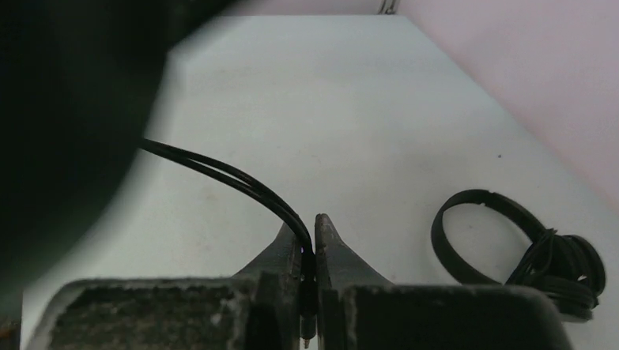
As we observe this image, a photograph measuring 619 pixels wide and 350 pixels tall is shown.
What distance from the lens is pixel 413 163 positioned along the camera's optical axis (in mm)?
471

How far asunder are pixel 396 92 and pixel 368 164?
0.189 m

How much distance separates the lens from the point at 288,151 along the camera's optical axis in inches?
17.43

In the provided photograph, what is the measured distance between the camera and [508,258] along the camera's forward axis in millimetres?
397

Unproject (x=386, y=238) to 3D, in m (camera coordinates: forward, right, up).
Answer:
(0.383, 0.087, -0.072)

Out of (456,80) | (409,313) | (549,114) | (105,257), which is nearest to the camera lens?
(409,313)

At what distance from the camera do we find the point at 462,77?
65.6 cm

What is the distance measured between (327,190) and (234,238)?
126mm

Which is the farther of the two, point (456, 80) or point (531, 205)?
point (456, 80)

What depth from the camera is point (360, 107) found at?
20.95 inches

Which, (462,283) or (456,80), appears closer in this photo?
(462,283)

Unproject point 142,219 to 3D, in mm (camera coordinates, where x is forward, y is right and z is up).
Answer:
(343, -169, -45)

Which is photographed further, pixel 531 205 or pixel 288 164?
pixel 531 205

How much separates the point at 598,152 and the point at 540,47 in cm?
18.6

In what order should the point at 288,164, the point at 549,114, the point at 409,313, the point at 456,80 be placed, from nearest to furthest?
1. the point at 409,313
2. the point at 288,164
3. the point at 549,114
4. the point at 456,80

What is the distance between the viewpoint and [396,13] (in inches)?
32.28

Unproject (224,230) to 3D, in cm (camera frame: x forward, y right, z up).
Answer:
(35.2, -8.9, -5.7)

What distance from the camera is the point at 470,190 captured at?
1.408ft

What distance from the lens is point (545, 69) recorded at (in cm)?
54.2

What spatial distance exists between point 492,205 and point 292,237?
1.332 ft

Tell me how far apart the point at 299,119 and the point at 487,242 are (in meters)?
0.291

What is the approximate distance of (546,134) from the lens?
0.555m

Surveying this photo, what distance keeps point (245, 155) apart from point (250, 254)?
0.135 metres
